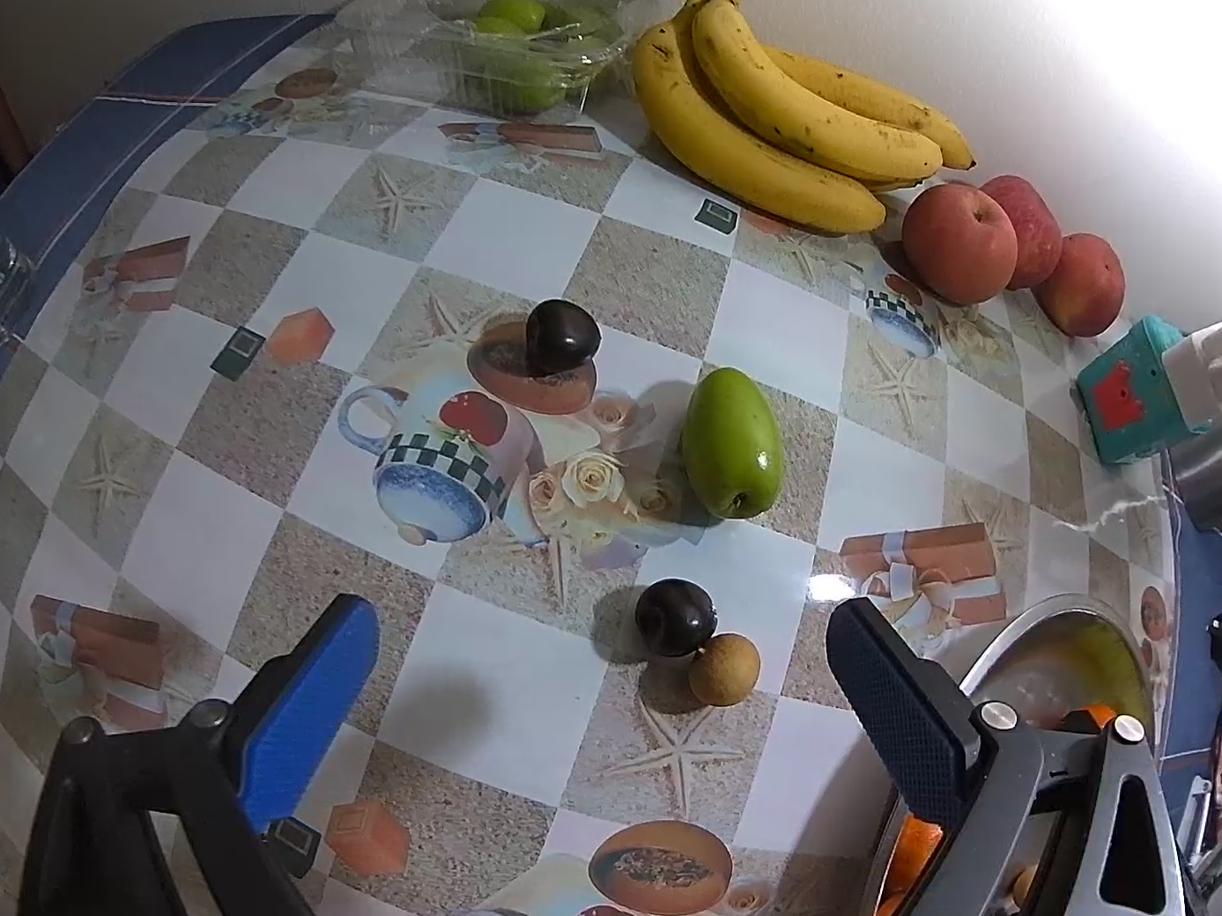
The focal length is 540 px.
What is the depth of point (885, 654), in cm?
8.5
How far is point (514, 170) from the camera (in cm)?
25.8
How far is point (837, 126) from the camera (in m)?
0.227
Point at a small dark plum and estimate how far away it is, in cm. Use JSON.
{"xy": [674, 612], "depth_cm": 16.6}
